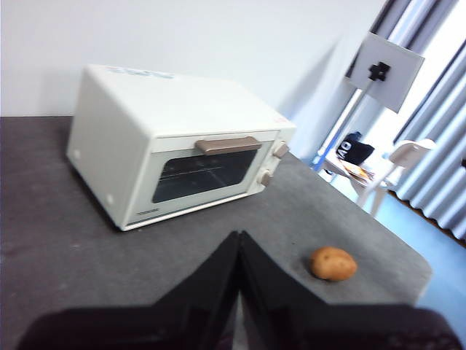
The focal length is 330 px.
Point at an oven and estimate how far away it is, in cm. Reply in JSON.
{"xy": [178, 149], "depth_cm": 47.3}
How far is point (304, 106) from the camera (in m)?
1.514
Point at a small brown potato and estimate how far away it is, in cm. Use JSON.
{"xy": [334, 263], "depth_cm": 62.0}
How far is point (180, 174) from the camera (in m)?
0.517
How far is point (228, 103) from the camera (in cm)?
62.5
